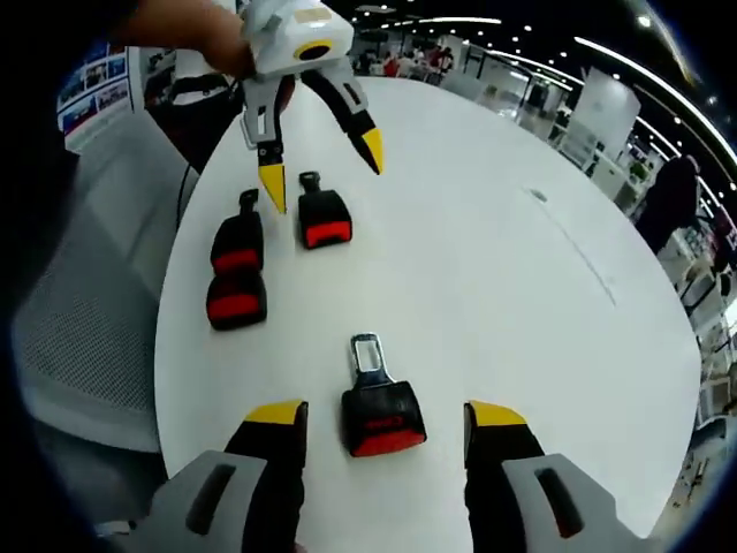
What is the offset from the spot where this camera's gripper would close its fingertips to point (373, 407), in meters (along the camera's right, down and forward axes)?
(-0.006, 0.014, 0.014)

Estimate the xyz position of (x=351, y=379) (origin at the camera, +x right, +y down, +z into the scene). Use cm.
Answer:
(-1.8, 7.1, 17.4)

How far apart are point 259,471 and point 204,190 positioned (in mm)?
409

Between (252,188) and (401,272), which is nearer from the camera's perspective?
(401,272)

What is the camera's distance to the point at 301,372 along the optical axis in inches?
6.80

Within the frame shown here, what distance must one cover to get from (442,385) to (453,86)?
70.50 inches

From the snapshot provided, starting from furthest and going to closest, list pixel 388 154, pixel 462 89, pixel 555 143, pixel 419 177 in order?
1. pixel 555 143
2. pixel 462 89
3. pixel 388 154
4. pixel 419 177

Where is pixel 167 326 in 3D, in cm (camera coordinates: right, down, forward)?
(-20.6, 4.1, 17.4)

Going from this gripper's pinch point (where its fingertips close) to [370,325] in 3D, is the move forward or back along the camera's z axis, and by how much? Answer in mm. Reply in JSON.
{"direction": "forward", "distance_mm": 77}

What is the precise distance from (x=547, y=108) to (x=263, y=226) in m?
5.02

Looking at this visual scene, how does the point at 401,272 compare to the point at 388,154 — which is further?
the point at 388,154

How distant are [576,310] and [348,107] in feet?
1.12

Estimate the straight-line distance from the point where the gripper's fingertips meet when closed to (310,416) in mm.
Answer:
67

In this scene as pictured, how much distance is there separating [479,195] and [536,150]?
567 millimetres

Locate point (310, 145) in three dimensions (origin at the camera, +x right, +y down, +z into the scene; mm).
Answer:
(-125, -266, 400)

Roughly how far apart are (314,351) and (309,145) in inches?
15.45

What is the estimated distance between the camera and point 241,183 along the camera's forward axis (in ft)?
1.03

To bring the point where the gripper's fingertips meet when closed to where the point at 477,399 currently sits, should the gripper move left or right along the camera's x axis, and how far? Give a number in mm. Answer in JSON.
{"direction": "right", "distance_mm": 78}

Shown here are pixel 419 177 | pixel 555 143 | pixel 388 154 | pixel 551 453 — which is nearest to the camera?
pixel 551 453

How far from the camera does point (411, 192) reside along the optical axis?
12.66 inches

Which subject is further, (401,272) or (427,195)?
(427,195)

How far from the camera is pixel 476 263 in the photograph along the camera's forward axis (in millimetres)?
256

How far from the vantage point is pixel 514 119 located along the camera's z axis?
3.18 meters

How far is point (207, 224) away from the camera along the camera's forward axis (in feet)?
0.85

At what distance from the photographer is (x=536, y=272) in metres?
0.26

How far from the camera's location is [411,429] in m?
0.13

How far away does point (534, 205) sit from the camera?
14.18 inches
